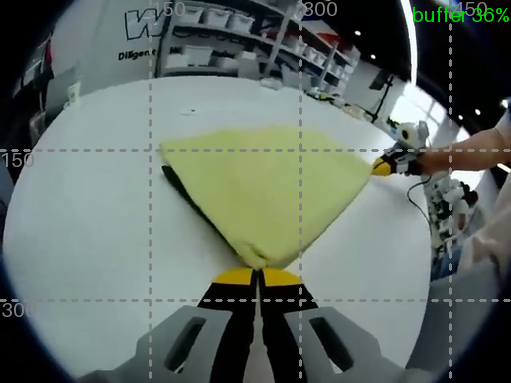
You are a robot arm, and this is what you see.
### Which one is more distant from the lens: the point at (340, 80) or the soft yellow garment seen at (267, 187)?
the point at (340, 80)

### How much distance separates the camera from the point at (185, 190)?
6.7 inches

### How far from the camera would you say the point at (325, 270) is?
5.7 inches

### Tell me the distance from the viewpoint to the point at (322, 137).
15.5 inches

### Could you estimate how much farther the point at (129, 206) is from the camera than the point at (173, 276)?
1.1 inches

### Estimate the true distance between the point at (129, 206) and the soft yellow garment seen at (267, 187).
6.1 inches

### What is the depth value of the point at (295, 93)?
37.7 inches

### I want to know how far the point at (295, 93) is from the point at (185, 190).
41.8 inches

